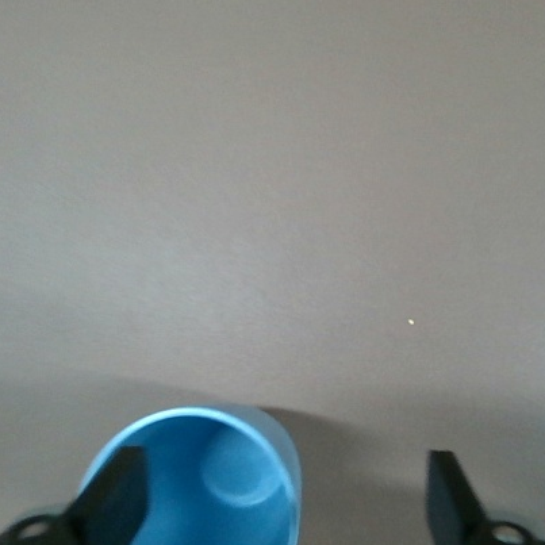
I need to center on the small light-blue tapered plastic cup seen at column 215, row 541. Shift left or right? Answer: To grasp the small light-blue tapered plastic cup seen at column 215, row 541, the jaws have to slide left.
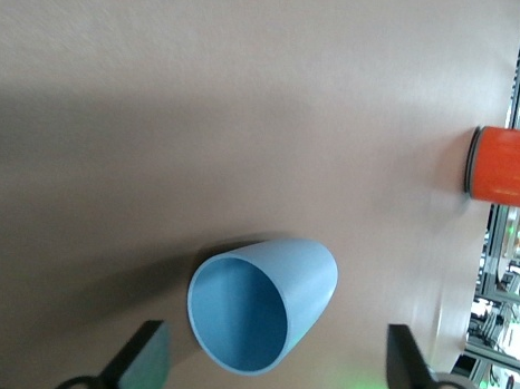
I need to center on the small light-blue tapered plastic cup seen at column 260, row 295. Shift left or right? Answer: To grasp the small light-blue tapered plastic cup seen at column 260, row 295, the jaws have to slide left.
